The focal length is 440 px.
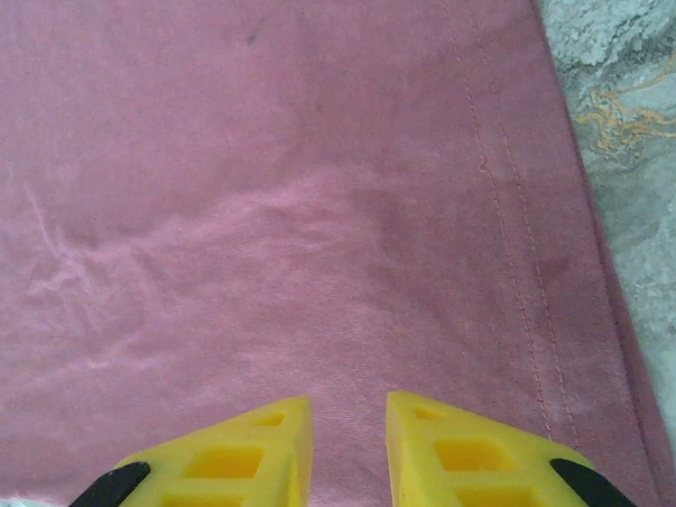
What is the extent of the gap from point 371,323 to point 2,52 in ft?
0.772

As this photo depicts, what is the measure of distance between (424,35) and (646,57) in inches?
2.21

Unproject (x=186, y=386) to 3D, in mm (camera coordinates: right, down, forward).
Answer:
(-59, 52, 172)

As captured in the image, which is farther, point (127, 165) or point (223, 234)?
point (127, 165)

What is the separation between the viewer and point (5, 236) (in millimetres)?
226

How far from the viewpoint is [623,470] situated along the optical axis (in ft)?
0.348

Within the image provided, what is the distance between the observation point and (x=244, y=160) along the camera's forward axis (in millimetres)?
155

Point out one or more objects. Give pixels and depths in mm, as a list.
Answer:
- stitched side hem (545, 295): 113 mm

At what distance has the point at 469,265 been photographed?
12.1cm

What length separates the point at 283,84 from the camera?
0.147 metres

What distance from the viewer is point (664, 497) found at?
0.103 meters

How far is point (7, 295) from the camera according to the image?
0.745ft

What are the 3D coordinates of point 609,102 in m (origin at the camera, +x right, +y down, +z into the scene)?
(0.066, -0.037, 0.105)

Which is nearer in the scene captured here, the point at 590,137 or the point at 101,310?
the point at 590,137

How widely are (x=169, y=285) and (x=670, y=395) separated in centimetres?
16.4

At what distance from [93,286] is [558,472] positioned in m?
0.195

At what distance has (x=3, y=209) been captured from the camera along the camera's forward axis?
0.742 ft

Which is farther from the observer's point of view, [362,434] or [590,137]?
[362,434]
